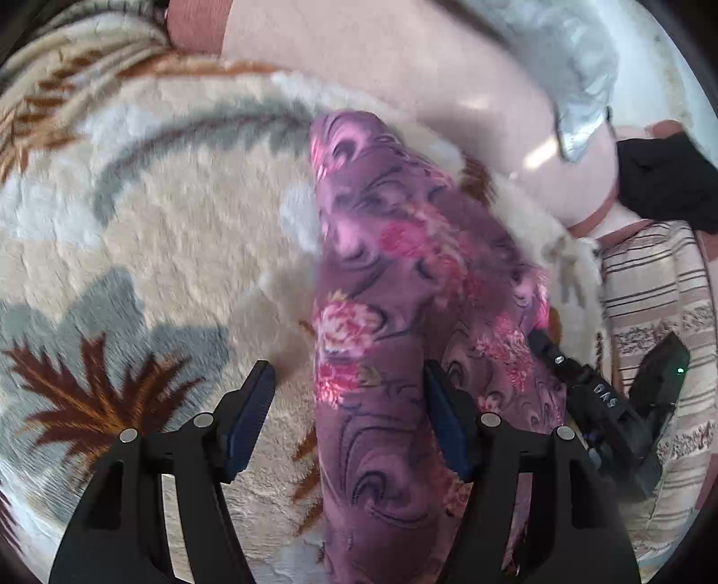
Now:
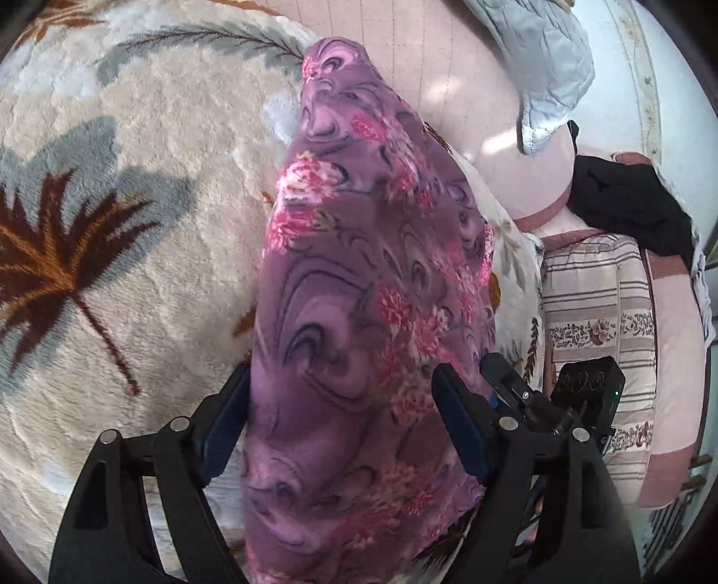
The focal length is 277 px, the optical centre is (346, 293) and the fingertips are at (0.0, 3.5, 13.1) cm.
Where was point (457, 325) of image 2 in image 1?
[509, 402]
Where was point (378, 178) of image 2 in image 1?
[419, 304]
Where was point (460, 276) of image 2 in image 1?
[509, 344]
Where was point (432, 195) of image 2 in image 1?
[482, 277]
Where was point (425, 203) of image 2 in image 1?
[475, 291]
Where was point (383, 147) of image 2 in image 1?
[421, 260]
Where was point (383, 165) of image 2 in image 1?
[423, 285]
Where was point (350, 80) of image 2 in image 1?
[369, 172]
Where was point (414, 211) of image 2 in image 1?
[465, 305]
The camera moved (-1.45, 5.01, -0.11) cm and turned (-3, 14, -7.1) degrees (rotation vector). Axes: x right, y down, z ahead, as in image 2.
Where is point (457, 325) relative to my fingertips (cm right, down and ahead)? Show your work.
In image 1: (509, 402)
Lens distortion: too large to triangulate
Estimated depth ≈ 14.8 cm
Right of the camera ≈ 6.3 cm
Down from the camera ≈ 1.8 cm
From the fingertips = (right, down, depth) - fingertips = (6.3, 1.8, 14.8) - (0.0, 3.5, 13.1) = (6.3, -1.7, 1.7) cm
Between the fingers? no
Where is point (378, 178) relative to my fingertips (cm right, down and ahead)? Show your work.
In image 1: (419, 304)
Lens distortion: small
Corrected for the turn = (419, 304) rotated by (3, -14, 7.1) degrees = (349, 294)
Disparity in y = 294 - 178 = 116 px
Pixels from centre = 294 - 293 = 1 px
Depth = (focal length * move down - pixels from centre * move ahead) / disparity = (277 * 5.01 - 1 * (-0.11)) / 116 = (1387.77 - (-0.11)) / 116 = 1387.88 / 116 = 12.0 cm
Right of the camera ≈ 1.5 cm
Down from the camera ≈ -5.3 cm
From the fingertips = (right, down, depth) - fingertips = (1.5, -5.3, 12.0) - (0.0, 3.5, 13.1) = (1.5, -8.8, -1.1) cm
Between the fingers? no
